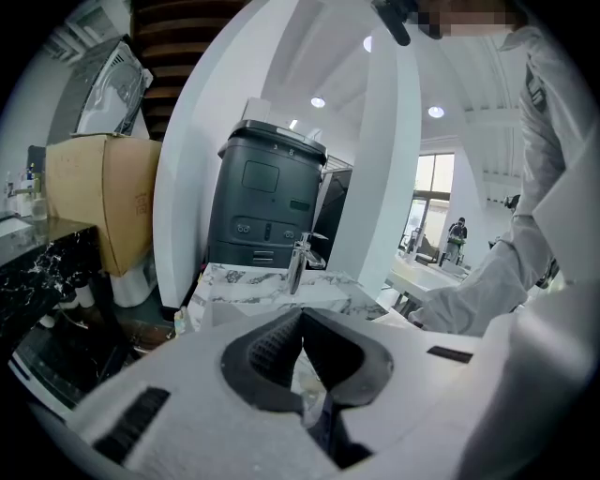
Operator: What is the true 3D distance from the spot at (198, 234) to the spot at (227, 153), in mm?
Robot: About 540 millimeters apart.
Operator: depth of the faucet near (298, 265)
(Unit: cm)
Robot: The depth is 34.7 centimeters.
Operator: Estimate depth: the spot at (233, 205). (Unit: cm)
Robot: Estimated at 58.9 centimeters.
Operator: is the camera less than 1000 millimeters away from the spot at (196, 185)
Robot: Yes
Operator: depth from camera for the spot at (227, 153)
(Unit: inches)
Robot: The depth is 21.7 inches.
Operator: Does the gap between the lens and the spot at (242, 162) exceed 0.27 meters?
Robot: Yes
